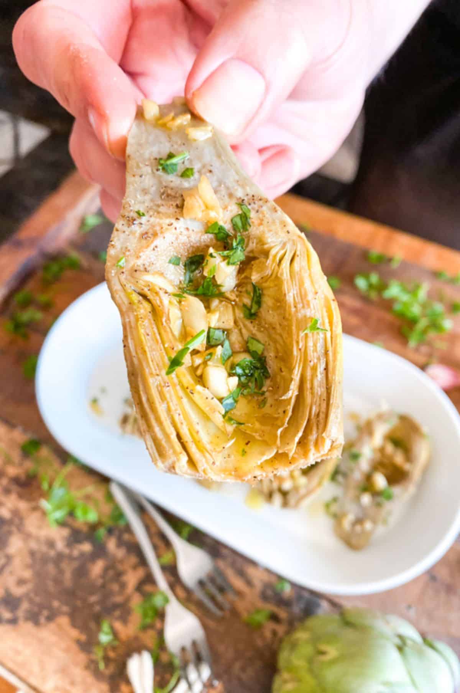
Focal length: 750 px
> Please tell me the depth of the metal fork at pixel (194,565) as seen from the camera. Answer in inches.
11.3 in
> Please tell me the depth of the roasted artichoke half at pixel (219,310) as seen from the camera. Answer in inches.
7.5 in
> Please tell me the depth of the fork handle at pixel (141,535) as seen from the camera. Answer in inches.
11.5 in
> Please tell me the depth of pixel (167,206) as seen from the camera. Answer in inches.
7.3 in
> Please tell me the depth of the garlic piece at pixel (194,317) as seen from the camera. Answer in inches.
7.2 in
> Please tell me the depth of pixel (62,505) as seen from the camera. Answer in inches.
11.8 in
